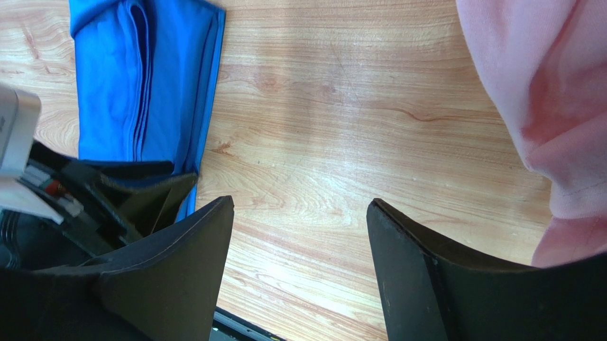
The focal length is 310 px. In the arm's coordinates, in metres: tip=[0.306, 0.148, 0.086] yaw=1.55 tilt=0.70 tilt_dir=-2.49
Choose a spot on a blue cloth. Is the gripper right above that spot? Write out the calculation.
Blue cloth: at (148, 40)
Where the gripper would land: (348, 161)
Error right in the image: about -0.178 m
Error up in the image: about 0.082 m
Image right, in the arm's axes = (cos(yaw), sin(yaw)) = (cos(1.55), sin(1.55)) = (0.021, 1.000)
Image up, in the arm's axes = (-sin(yaw), cos(yaw)) = (-1.000, 0.021)
Move = error right * image right + error up * image up = -0.178 * (0.021, 1.000) + 0.082 * (-1.000, 0.021) = (-0.086, -0.176) m
Goal = tip + move = (0.306, 0.148) + (-0.086, -0.176) = (0.220, -0.028) m
Distance to move = sqrt((-0.086)^2 + (-0.176)^2) = 0.196 m
Lined up (within 0.02 m)? 0.196 >= 0.02, so no
